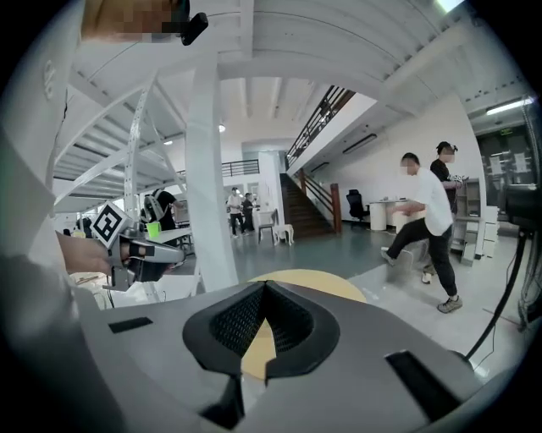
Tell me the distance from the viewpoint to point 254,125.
607 cm
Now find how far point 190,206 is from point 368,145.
431 cm
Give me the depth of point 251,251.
261 cm
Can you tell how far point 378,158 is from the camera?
261 cm
